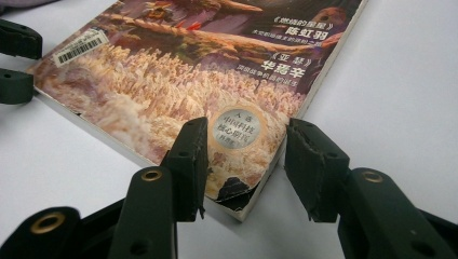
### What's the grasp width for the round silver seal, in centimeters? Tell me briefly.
About 2.2 cm.

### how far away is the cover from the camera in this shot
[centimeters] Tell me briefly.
Close to 14.9 cm.

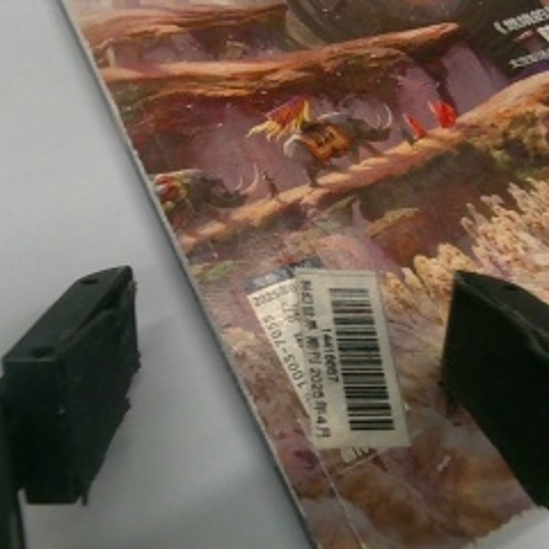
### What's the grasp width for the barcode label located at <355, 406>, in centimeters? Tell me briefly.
About 2.0 cm.

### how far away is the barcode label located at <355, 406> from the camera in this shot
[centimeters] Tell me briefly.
Close to 10.5 cm.

